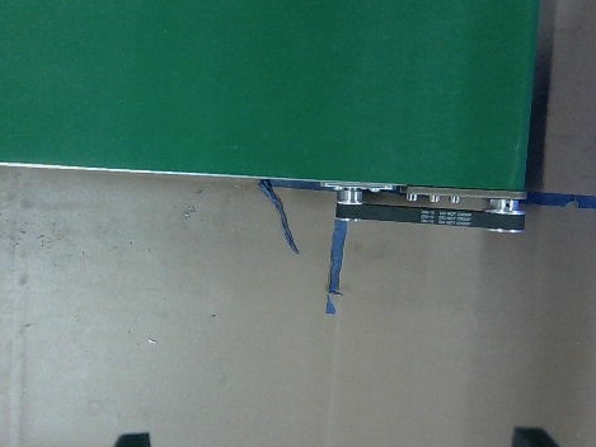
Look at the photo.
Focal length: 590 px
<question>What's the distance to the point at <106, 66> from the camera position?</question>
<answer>0.378m</answer>
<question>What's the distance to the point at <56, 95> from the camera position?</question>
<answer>0.378m</answer>
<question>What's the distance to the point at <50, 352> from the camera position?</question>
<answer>0.466m</answer>
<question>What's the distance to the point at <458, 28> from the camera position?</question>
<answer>0.381m</answer>
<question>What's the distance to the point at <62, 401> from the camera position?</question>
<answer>0.469m</answer>
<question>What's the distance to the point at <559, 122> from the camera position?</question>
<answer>0.457m</answer>
